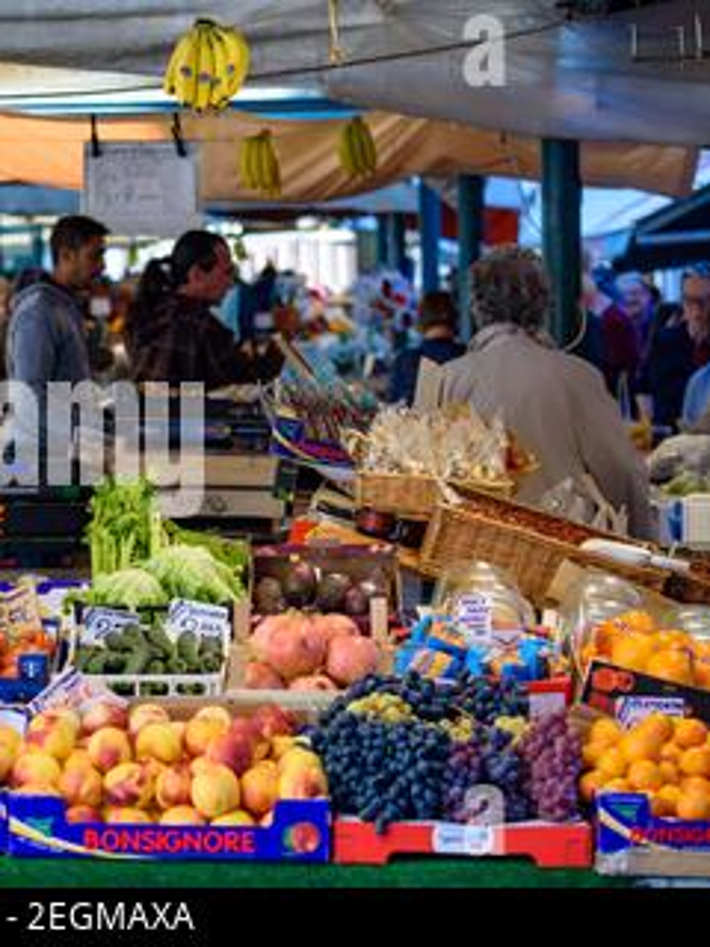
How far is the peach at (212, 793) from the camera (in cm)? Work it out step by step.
Edges: (210, 761), (210, 819)
Actual span ≈ 10.5 cm
Span in pixels = 819 − 761 = 58 px
Focal length ≈ 2340 px
Distance from the camera = focal length × actual span ÷ span in pixels = 2340 × 10.5 ÷ 58 = 423.6 cm
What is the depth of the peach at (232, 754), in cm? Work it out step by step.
Edges: (212, 743), (252, 764)
Actual span ≈ 8.4 cm
Span in pixels = √((252 − 212)² + (764 − 743)²) = 45 px
Distance from the camera = focal length × actual span ÷ span in pixels = 2340 × 8.4 ÷ 45 = 436.8 cm
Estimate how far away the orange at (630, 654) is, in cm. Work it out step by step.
Edges: (640, 632), (627, 668)
Actual span ≈ 8.5 cm
Span in pixels = √((640 − 627)² + (668 − 632)²) = 38 px
Distance from the camera = focal length × actual span ÷ span in pixels = 2340 × 8.5 ÷ 38 = 523.4 cm
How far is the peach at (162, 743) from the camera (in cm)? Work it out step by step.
Edges: (134, 743), (184, 743)
Actual span ≈ 9.5 cm
Span in pixels = 184 − 134 = 50 px
Distance from the camera = focal length × actual span ÷ span in pixels = 2340 × 9.5 ÷ 50 = 444.6 cm
